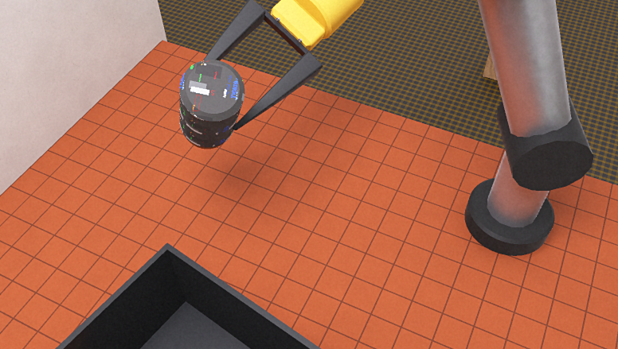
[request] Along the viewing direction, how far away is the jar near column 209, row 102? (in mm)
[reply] roughly 571 mm
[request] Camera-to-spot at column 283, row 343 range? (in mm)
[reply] roughly 593 mm
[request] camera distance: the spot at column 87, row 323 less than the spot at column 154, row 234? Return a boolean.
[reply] true
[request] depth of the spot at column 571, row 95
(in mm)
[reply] roughly 1873 mm
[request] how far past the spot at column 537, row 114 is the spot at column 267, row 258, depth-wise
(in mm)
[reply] roughly 166 mm
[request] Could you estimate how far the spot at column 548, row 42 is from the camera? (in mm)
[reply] roughly 536 mm
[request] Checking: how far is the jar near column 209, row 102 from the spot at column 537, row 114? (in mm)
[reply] roughly 330 mm
